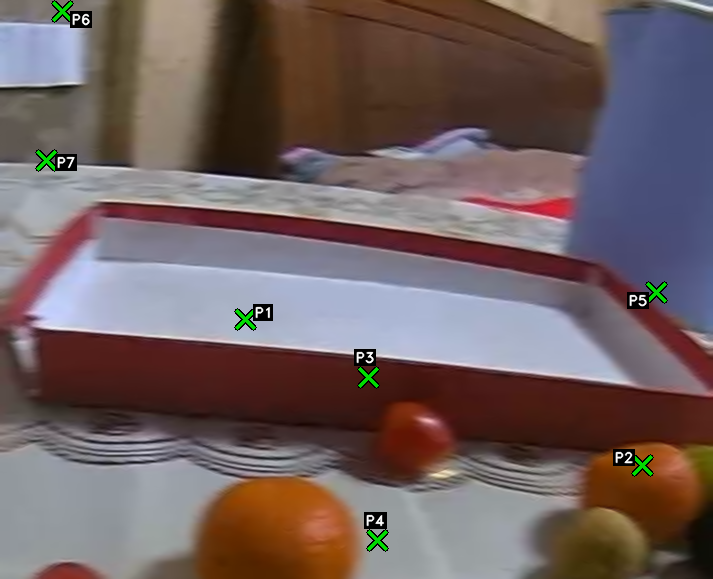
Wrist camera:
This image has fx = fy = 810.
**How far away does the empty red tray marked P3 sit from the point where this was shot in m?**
0.299m

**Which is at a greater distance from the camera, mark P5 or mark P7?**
Mark P7

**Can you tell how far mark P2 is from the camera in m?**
0.260m

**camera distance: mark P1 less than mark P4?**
No

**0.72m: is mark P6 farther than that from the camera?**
Yes

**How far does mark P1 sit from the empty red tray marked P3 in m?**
0.124m

